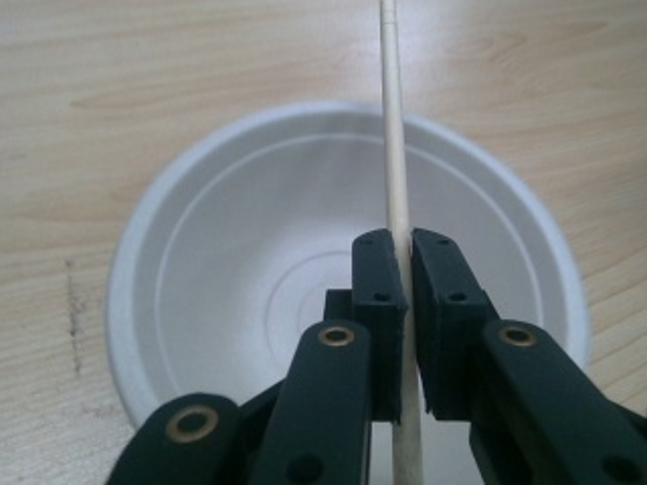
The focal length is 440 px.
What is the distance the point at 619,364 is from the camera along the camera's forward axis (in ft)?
0.54

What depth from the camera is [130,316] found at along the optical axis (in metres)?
0.11

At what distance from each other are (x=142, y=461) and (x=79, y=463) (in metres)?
0.11

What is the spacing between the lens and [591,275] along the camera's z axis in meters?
0.18

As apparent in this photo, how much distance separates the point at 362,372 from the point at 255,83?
0.19 m

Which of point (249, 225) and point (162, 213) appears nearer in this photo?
point (162, 213)

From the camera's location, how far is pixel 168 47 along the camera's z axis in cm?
23.0

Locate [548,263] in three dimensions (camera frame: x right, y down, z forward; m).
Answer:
(0.071, 0.007, 0.132)

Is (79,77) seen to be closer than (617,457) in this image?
No

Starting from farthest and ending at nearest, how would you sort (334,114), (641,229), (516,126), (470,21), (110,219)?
(470,21) > (516,126) > (641,229) > (110,219) > (334,114)

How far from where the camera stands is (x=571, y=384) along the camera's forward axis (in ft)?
0.19

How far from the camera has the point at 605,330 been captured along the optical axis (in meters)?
0.17

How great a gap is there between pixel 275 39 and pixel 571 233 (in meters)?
0.18

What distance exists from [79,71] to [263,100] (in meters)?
0.09

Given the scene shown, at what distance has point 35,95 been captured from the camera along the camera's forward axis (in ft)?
0.67

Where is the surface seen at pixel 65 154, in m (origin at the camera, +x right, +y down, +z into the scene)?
(-0.107, -0.037, 0.191)

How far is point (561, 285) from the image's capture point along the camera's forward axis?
0.416ft
